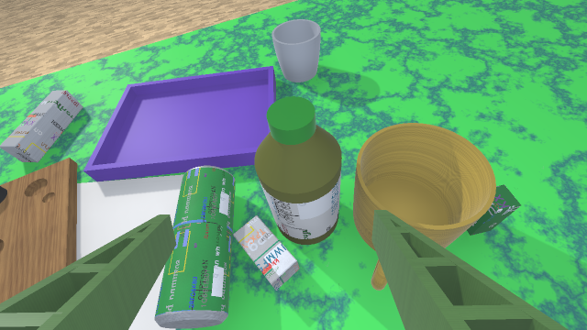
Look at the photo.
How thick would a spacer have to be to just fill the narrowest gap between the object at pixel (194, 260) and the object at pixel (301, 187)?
approx. 1.5 inches

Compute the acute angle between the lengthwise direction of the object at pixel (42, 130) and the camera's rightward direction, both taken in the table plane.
approx. 84 deg

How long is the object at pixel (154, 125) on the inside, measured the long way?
approx. 8.3 inches

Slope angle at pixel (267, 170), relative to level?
approx. 55 deg

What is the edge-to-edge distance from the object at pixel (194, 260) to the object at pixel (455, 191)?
approx. 4.4 inches

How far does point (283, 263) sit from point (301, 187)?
approx. 3.3 inches

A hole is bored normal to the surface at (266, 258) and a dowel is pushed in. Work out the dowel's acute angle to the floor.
approx. 90 deg

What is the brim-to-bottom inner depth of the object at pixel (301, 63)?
approx. 2.2 inches

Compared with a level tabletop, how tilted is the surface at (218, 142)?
approx. 0 deg

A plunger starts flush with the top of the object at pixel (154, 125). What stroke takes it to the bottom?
approx. 0.6 inches

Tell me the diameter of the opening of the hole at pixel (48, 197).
approx. 0.5 inches

